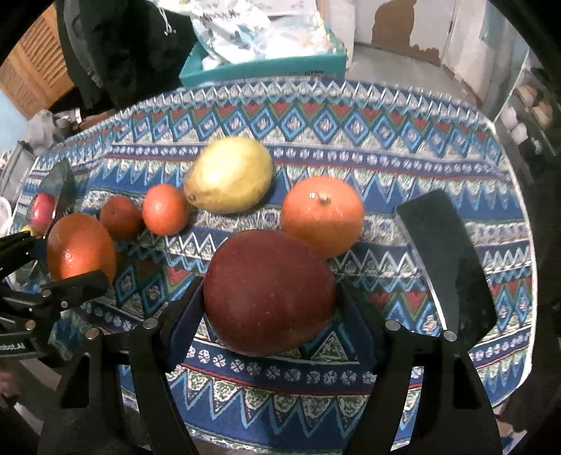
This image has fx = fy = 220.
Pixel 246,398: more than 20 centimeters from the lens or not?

no

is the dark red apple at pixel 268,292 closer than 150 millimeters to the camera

yes

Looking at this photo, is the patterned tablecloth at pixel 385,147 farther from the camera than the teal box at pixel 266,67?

no

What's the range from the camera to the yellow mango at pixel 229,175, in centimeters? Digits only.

15.2

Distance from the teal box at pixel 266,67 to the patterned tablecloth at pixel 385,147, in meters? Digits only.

0.293

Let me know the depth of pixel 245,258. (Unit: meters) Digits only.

0.097

